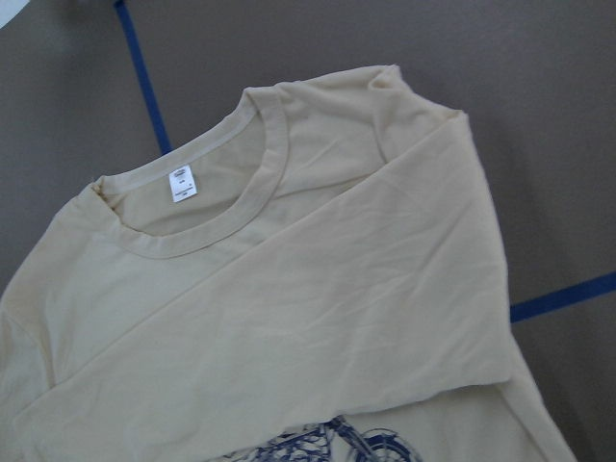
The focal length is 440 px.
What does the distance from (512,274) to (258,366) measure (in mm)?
178

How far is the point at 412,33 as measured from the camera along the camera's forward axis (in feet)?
0.972

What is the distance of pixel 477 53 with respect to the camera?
28.2cm

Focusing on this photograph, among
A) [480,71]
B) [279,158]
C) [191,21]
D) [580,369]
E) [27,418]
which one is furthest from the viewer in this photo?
[27,418]

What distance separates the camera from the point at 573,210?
0.260 metres

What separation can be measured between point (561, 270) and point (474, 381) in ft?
0.271

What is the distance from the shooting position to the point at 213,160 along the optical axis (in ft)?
1.120

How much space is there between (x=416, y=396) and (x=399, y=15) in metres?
0.246

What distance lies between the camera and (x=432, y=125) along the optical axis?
0.899 feet

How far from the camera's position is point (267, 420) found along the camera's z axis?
311 millimetres

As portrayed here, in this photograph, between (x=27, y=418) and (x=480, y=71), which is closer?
(x=480, y=71)

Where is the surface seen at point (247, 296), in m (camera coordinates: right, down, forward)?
(-0.044, 0.049, 0.320)

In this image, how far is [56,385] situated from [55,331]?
46 mm

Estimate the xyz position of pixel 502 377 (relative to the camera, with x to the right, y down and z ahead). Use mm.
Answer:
(107, 82, 246)

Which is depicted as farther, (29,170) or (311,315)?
(29,170)

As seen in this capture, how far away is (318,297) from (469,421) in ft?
0.389

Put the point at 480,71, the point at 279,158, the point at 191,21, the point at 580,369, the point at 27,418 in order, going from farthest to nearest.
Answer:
1. the point at 27,418
2. the point at 191,21
3. the point at 279,158
4. the point at 480,71
5. the point at 580,369

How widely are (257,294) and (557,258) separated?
0.194 m

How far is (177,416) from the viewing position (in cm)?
33.4

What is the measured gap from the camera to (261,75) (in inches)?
13.08

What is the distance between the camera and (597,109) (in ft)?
0.847

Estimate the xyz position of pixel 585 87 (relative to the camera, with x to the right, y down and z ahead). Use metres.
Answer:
(0.163, -0.084, 0.261)

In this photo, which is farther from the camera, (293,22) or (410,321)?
(293,22)
